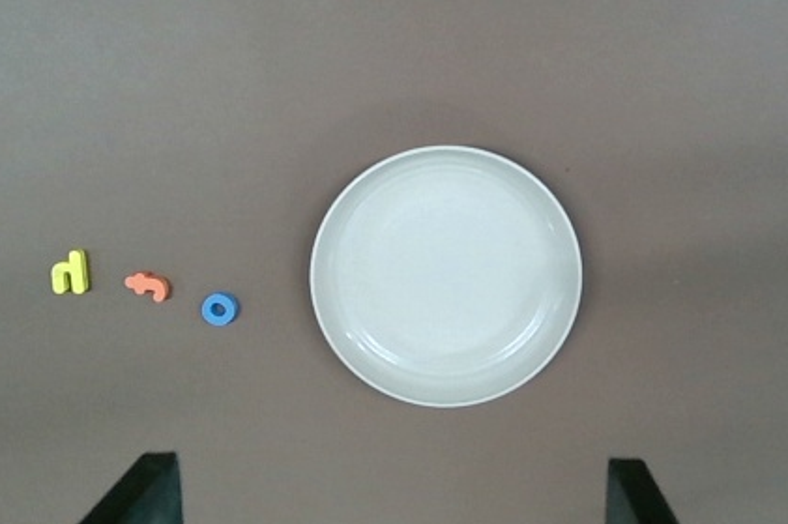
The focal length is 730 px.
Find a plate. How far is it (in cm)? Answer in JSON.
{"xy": [446, 259], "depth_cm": 54.7}
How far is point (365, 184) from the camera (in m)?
0.52
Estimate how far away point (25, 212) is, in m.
0.54
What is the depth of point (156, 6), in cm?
51.2
